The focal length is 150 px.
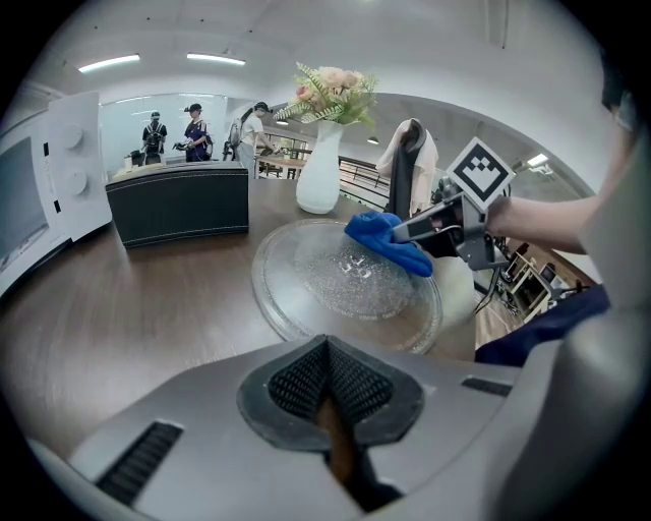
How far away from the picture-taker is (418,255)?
0.659 ft

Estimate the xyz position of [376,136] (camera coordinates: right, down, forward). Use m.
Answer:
(1.619, -3.824, 3.857)

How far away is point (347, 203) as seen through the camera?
0.520m

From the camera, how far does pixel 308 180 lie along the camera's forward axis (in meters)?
0.310

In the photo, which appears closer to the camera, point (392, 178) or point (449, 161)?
point (392, 178)

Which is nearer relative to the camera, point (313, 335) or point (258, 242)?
point (313, 335)

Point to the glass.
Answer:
(336, 289)

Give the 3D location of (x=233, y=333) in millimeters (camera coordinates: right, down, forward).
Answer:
(-74, 60, 108)

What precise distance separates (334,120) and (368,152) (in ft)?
17.502

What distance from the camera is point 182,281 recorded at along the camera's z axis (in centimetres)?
12.9

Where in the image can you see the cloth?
[388,239]

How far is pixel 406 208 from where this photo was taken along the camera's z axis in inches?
23.43

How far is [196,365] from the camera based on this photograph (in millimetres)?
78

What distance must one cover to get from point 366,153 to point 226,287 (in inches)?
222.40

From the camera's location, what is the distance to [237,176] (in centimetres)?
17.4

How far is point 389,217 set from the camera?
0.243 metres

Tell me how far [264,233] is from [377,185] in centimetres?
271.4

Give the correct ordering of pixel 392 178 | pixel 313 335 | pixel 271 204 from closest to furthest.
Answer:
1. pixel 313 335
2. pixel 271 204
3. pixel 392 178

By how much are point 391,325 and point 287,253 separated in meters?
0.149
